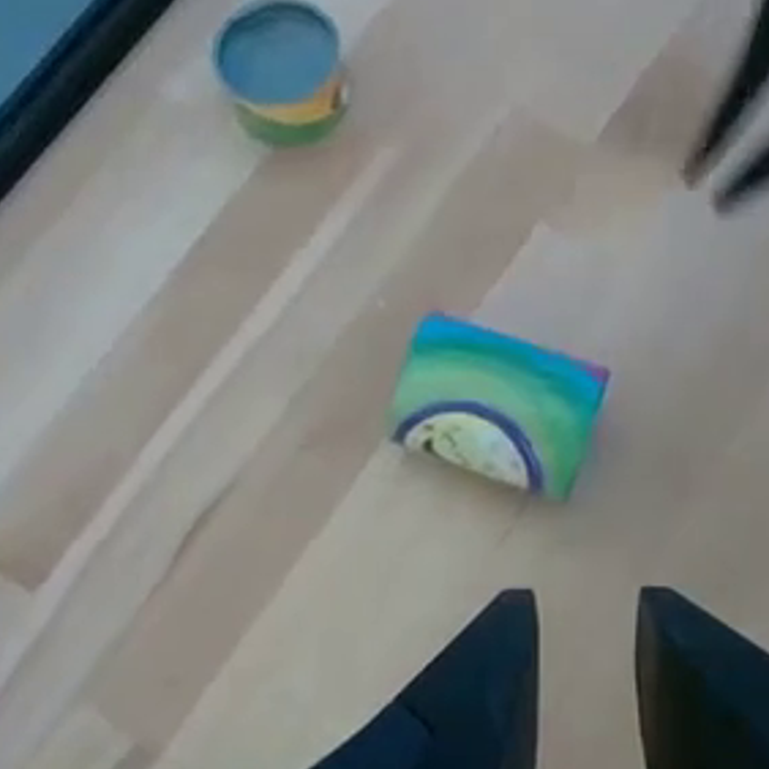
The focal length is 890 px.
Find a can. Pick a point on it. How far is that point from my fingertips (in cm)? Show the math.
Where the fingertips would meet: at (577, 627), depth ≈ 11.0 cm
Can: at (279, 42), depth ≈ 44.7 cm
Forward = object depth − fingertip depth = 44.7 − 11.0 = 33.7 cm
Right of the fingertips ≈ -12.0 cm
Down from the fingertips ≈ -23.9 cm
Distance = √(forward² + right² + down²) = √(33.7² + (-12.0)² + (-23.9)²) = 43.0 cm
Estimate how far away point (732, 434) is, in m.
0.43
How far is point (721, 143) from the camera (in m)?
0.28
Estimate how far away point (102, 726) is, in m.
0.40
